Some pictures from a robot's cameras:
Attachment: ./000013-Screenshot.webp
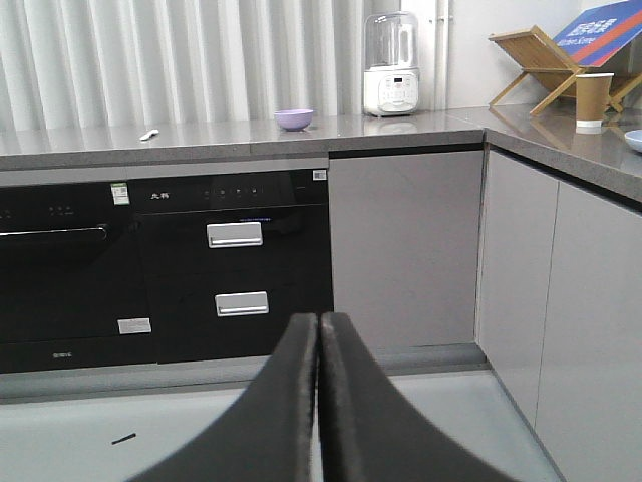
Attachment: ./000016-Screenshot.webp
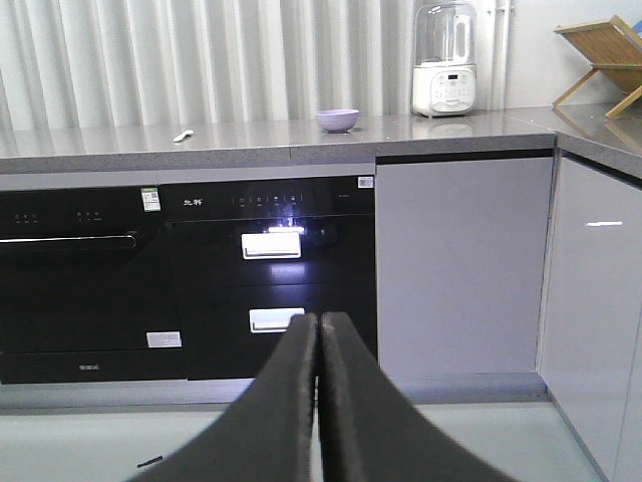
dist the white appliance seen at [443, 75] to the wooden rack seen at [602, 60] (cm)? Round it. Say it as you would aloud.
fifty-two centimetres
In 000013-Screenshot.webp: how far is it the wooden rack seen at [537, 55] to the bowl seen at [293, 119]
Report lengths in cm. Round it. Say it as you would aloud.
eighty-four centimetres
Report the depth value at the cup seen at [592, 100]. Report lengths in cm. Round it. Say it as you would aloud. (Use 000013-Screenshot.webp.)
one hundred twenty-eight centimetres
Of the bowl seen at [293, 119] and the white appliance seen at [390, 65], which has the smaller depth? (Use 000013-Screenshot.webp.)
the bowl
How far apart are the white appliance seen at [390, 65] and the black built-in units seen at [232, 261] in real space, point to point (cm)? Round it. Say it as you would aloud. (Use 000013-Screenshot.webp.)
ninety-three centimetres
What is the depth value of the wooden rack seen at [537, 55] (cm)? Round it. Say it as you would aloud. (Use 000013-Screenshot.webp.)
one hundred sixty-six centimetres
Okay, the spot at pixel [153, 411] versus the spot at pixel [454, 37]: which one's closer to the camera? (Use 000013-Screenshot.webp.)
the spot at pixel [153, 411]
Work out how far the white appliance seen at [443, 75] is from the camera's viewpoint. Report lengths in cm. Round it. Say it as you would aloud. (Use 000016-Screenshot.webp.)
one hundred sixty-two centimetres
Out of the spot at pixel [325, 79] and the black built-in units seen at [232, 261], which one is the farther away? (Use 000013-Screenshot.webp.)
the spot at pixel [325, 79]
